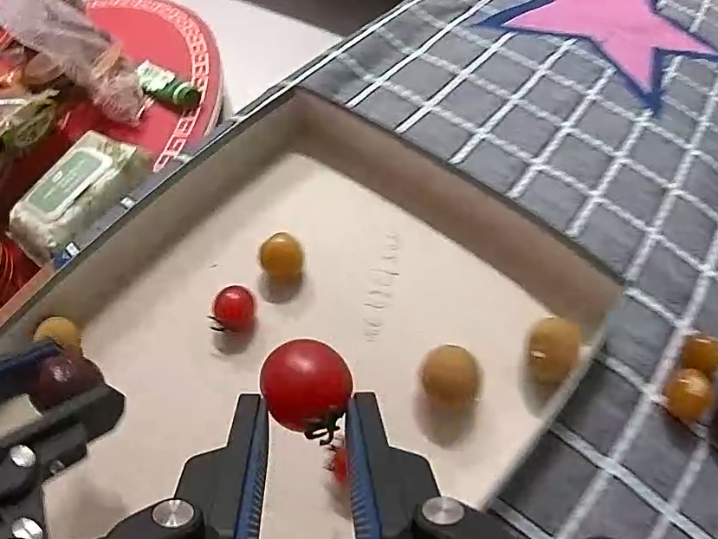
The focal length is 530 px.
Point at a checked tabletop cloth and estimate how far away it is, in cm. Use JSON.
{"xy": [707, 172], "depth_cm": 25.9}
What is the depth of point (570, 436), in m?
0.201
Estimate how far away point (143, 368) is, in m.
0.243
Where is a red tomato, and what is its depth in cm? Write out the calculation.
Location: (306, 385)
Edges: (286, 428), (327, 344)
Apparent size = √((327 − 286)² + (428 − 344)²) = 93 px
Real size ≈ 2.1 cm
Distance = focal length × real size ÷ apparent size = 530 × 2.1 ÷ 93 = 12.0 cm
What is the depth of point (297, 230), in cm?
27.3
